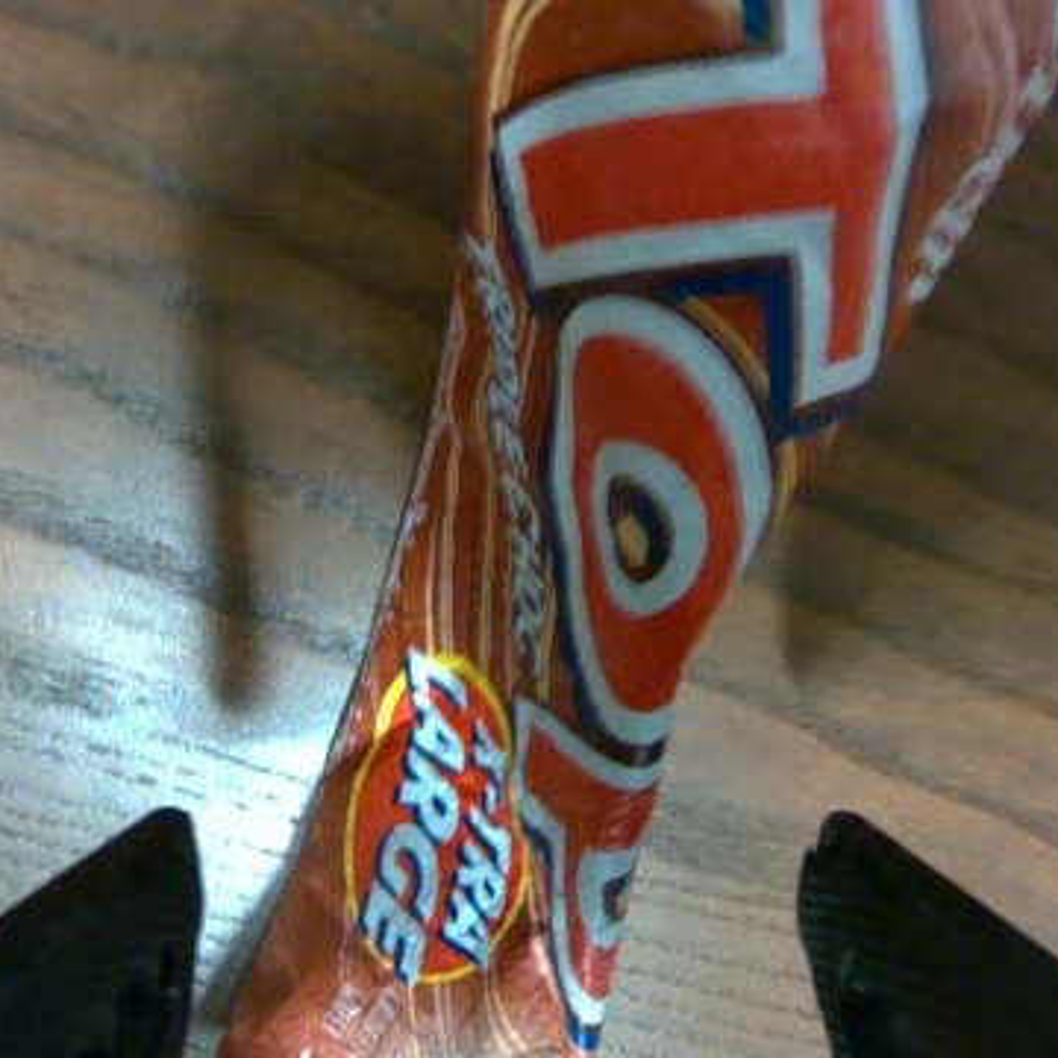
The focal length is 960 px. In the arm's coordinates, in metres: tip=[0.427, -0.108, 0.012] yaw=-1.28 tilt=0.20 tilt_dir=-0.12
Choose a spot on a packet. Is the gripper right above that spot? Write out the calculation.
Packet: pixel (745, 151)
Where the gripper would land: (485, 869)
Offset right in the image ~ 0.015 m
Offset up in the image ~ 0.065 m
Image right, in the arm's axes = (cos(yaw), sin(yaw)) = (cos(-1.28), sin(-1.28)) = (0.287, -0.958)
Image up, in the arm's axes = (-sin(yaw), cos(yaw)) = (0.958, 0.287)
Move = offset right * image right + offset up * image up = 0.015 * (0.287, -0.958) + 0.065 * (0.958, 0.287) = (0.067, 0.004) m
Goal = tip + move = (0.427, -0.108) + (0.067, 0.004) = (0.494, -0.104) m
Length of the move = sqrt(0.067**2 + 0.004**2) = 0.067 m
Lined up (within 0.02 m)? 0.067 >= 0.02, so no
